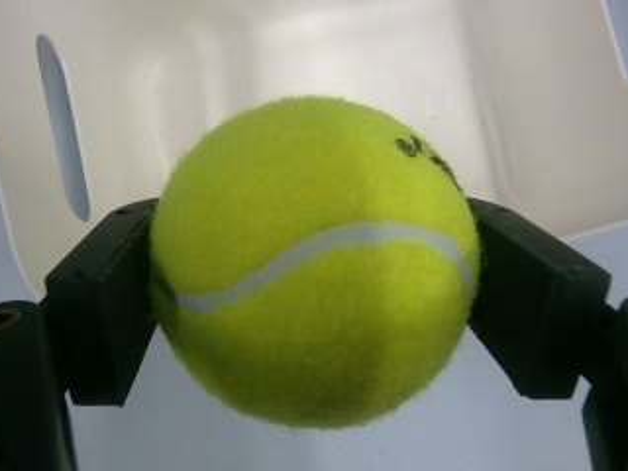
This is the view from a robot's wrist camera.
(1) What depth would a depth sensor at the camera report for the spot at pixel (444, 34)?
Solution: about 290 millimetres
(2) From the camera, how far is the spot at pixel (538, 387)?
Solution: about 81 millimetres
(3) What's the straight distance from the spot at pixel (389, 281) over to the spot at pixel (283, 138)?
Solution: about 30 millimetres
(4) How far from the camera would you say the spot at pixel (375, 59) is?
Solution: about 290 millimetres
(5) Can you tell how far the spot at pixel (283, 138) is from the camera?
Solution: about 73 millimetres
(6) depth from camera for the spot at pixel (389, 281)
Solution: about 67 millimetres
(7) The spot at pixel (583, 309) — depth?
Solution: about 75 millimetres
